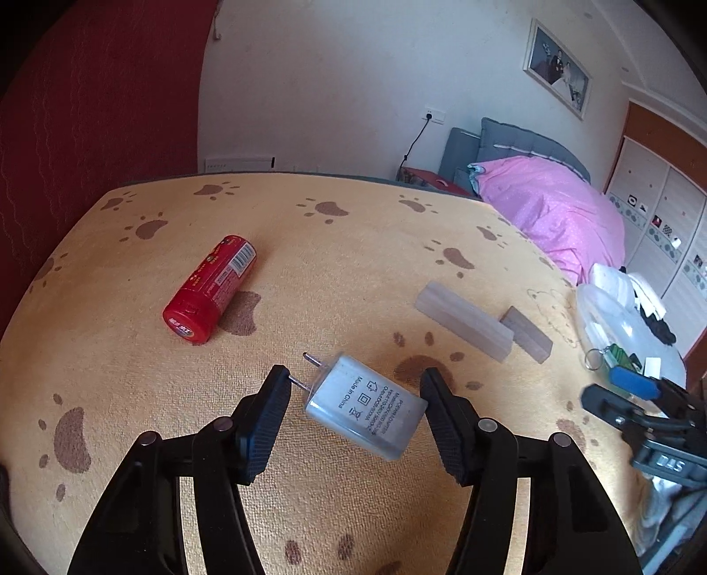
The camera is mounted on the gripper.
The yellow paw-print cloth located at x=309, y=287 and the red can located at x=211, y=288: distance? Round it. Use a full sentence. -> The Euclidean distance from the yellow paw-print cloth located at x=309, y=287 to the red can located at x=211, y=288 measures 8 cm.
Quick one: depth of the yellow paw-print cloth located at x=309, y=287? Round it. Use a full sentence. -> Judging by eye, the yellow paw-print cloth located at x=309, y=287 is 22 cm from the camera.
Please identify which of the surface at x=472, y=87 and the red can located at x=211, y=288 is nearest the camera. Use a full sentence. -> Depth-wise, of the surface at x=472, y=87 and the red can located at x=211, y=288, the nearer is the red can located at x=211, y=288.
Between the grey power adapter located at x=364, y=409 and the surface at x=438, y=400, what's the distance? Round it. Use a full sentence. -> The direct distance between the grey power adapter located at x=364, y=409 and the surface at x=438, y=400 works out to 3 cm.
